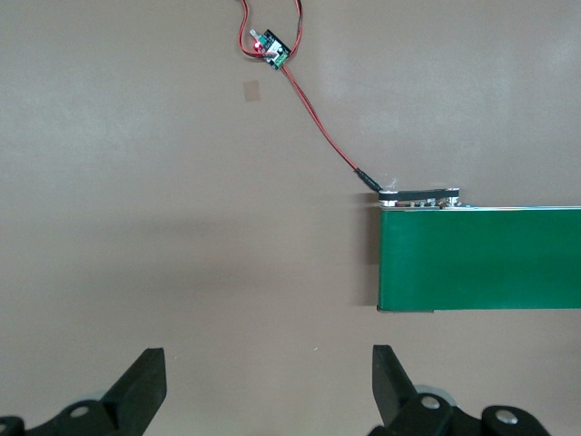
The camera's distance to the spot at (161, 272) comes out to 59.2 centimetres.
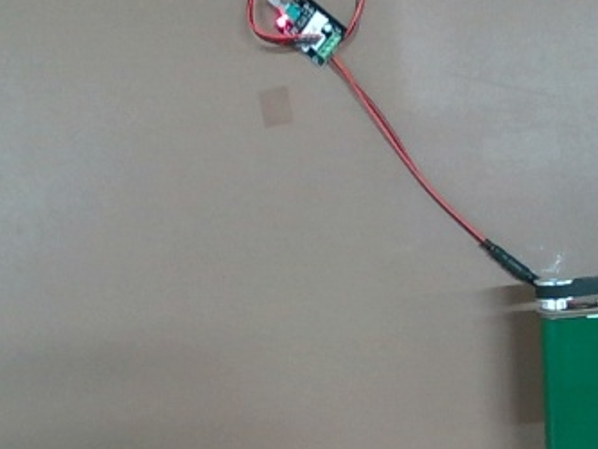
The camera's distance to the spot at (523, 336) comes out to 56.4 centimetres.
